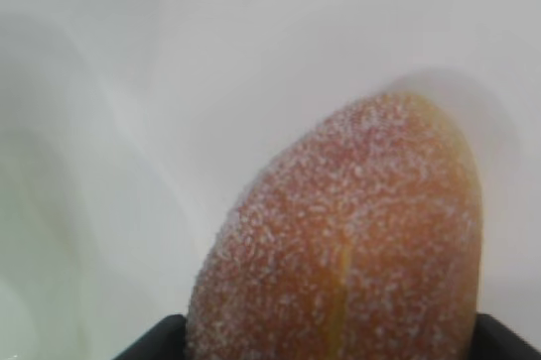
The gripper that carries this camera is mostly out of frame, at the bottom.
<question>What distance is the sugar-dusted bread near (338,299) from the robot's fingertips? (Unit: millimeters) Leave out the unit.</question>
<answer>38</answer>
